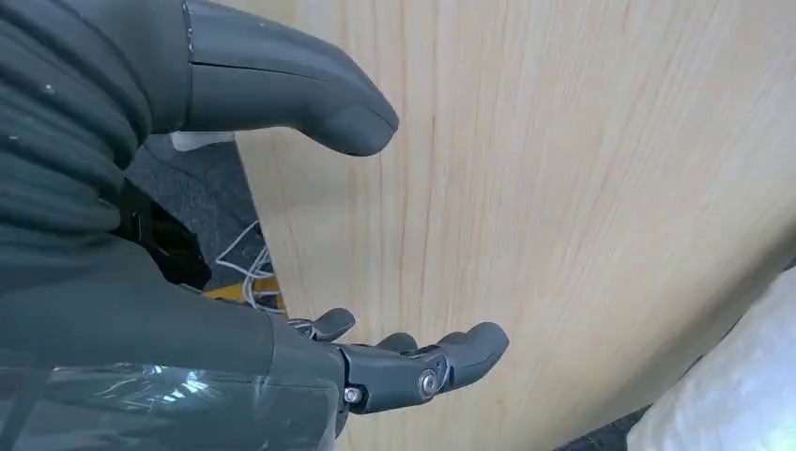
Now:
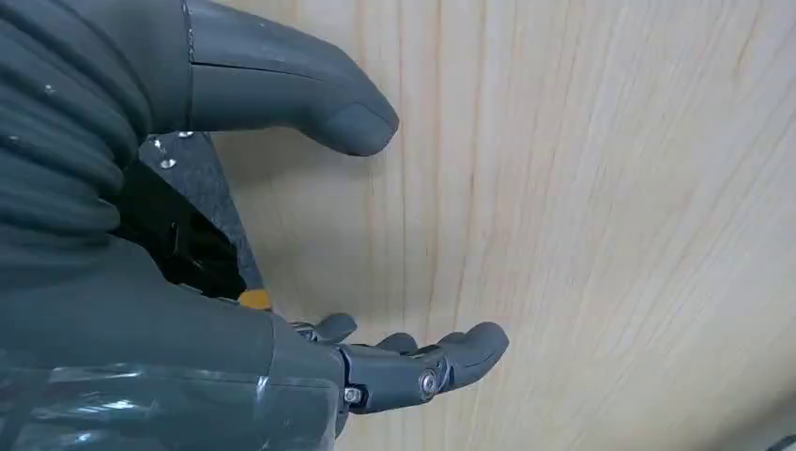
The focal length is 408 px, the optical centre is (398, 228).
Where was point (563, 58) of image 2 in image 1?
[499, 17]
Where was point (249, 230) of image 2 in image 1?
[250, 176]
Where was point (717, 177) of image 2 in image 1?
[620, 115]
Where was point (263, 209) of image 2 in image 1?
[262, 155]
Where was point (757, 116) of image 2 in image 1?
[642, 64]
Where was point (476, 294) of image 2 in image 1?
[442, 229]
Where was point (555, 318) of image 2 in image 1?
[507, 249]
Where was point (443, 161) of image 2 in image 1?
[411, 106]
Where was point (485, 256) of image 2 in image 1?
[448, 193]
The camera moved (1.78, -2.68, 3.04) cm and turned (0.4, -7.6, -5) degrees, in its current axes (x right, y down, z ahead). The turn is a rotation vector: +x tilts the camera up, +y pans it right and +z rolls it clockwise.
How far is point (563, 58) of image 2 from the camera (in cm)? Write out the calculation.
In image 1: (499, 17)
Lens distortion: small
With the camera's turn undone = (499, 17) rotated by (-0.4, 7.6, 5) degrees = (577, 23)
Disparity in y = 23 - 58 = -35 px
Pixels from centre = 23 - 228 = -205 px
Depth = (focal length * move down - pixels from centre * move ahead) / disparity = (408 * (-2.68) - (-205) * 3.04) / (-35) = (-1093.44 - (-623.2)) / (-35) = -470.24 / (-35) = 13.4 cm
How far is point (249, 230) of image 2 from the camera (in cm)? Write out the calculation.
In image 1: (250, 176)
Lens distortion: small
With the camera's turn undone = (250, 176) rotated by (-0.4, 7.6, 5) degrees = (313, 171)
Disparity in x = 313 - 249 = 64 px
Pixels from centre = 313 - 398 = -85 px
Depth = (focal length * move right - pixels from centre * move ahead) / disparity = (408 * 1.78 - (-85) * 3.04) / 64 = (726.24 - (-258.4)) / 64 = 984.64 / 64 = 15.4 cm
